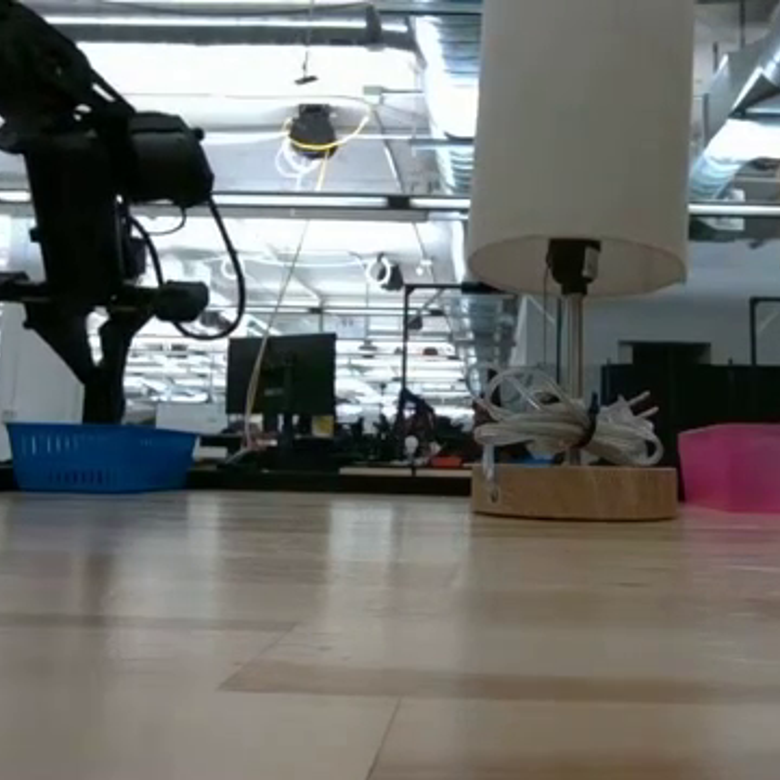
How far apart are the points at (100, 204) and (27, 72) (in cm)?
9.7
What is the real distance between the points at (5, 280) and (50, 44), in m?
0.184
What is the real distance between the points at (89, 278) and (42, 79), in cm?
14.3
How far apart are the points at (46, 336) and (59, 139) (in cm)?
15.7
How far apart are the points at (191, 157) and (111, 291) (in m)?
0.130
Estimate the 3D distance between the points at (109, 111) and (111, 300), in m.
0.145
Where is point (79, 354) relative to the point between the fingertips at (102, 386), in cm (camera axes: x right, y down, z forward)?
-0.6, -2.7, -2.6
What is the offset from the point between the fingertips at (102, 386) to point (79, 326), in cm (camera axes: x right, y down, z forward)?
-0.8, -5.1, -2.2
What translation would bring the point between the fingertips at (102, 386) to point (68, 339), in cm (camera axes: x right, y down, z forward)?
-0.6, -3.9, -4.1
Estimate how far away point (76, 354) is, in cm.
59.4
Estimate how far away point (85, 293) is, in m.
0.557
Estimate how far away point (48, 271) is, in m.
0.552
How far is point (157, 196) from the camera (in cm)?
58.6
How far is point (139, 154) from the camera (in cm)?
55.9
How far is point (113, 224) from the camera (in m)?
0.561
